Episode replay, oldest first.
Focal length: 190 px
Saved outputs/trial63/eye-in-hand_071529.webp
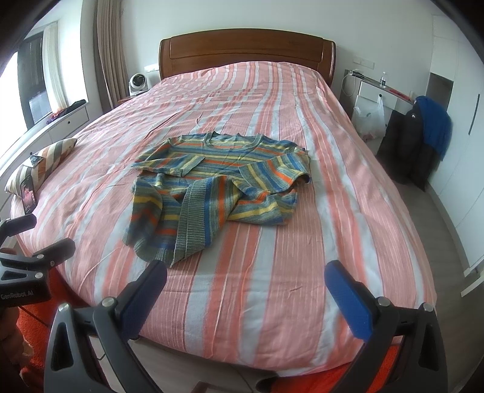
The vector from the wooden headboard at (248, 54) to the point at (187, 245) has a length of 189cm.
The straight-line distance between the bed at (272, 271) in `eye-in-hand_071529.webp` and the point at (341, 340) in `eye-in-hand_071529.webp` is 15cm.
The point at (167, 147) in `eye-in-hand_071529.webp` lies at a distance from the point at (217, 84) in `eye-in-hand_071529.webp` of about 112cm.
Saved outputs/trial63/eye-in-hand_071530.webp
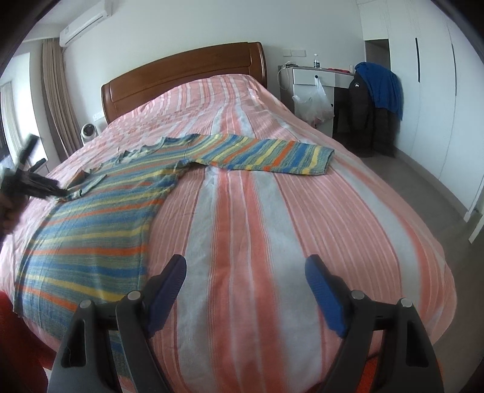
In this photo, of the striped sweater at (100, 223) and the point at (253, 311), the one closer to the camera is the point at (253, 311).
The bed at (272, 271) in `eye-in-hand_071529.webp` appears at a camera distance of 26cm.
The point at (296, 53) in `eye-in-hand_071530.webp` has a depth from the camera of 146cm.
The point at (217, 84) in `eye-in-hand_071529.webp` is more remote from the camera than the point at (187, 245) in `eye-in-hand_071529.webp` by 98cm.
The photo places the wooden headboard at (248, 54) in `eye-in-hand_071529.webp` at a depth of 136cm.
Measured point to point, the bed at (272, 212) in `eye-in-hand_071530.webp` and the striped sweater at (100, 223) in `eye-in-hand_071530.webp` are 24cm apart.
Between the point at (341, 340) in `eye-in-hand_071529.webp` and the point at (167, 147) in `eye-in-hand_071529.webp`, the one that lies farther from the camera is the point at (167, 147) in `eye-in-hand_071529.webp`.
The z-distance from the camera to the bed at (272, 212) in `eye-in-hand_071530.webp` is 19cm.
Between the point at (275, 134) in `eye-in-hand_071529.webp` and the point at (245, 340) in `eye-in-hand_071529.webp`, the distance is 56cm.
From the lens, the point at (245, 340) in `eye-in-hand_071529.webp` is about 19cm away.
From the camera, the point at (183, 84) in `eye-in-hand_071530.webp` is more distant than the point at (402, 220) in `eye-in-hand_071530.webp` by 124cm.
